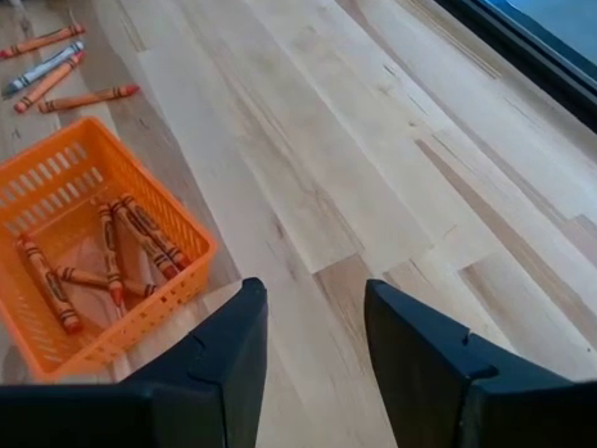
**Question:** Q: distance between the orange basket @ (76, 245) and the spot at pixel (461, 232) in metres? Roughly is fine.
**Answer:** about 0.28m

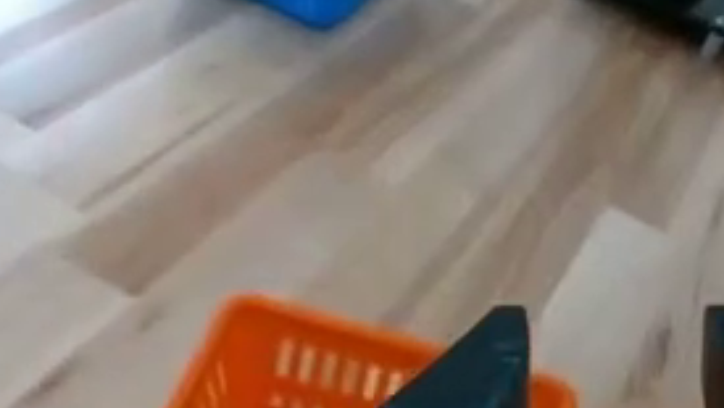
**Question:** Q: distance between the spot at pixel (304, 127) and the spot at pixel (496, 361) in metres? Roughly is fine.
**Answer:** about 0.35m

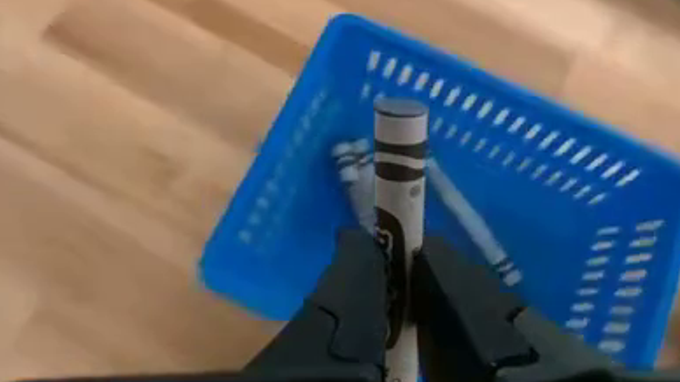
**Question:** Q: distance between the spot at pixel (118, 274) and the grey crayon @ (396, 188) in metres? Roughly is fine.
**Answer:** about 0.19m

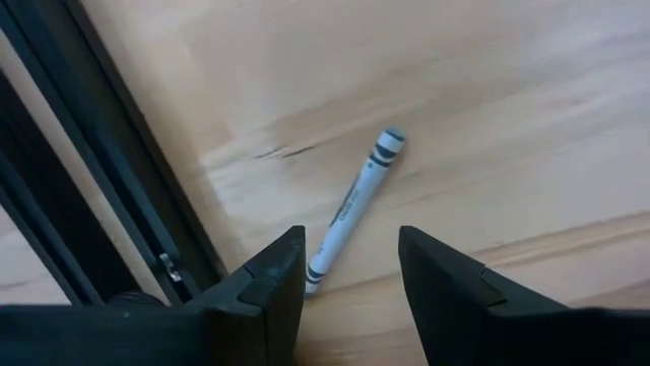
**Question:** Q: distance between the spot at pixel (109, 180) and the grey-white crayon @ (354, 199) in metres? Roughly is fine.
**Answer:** about 0.10m

